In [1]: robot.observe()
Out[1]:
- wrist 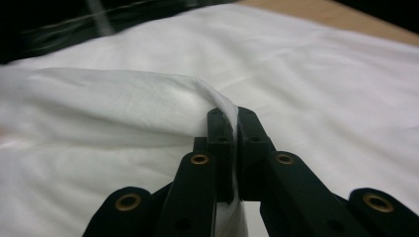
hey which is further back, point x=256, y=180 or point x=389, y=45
Point x=389, y=45
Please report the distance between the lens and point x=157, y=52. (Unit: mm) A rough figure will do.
373 millimeters
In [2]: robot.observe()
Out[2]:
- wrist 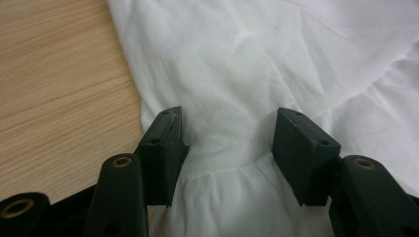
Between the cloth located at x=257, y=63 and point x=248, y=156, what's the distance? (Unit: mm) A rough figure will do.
59 millimeters
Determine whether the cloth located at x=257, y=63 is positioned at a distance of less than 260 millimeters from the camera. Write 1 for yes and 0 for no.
1
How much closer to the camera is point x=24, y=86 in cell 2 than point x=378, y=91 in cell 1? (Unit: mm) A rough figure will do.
165 millimeters
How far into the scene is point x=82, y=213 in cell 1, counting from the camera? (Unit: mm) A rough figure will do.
200 millimeters
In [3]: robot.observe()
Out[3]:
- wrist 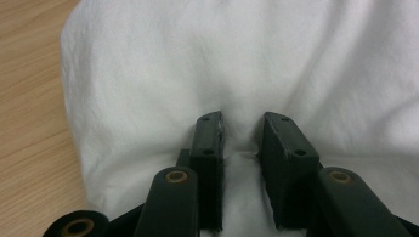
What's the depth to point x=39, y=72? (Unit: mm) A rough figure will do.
198 millimeters
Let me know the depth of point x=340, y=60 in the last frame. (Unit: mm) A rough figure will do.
99 millimeters
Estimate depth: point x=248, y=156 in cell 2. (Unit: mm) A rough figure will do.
97 millimeters
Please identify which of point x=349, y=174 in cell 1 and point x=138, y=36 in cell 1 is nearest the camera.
Point x=349, y=174 in cell 1
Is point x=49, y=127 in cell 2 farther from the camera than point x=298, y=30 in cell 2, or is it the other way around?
Point x=298, y=30 in cell 2
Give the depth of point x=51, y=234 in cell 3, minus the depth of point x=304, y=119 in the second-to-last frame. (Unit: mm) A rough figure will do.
-33 millimeters
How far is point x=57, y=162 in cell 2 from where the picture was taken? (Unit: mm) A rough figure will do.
104 millimeters
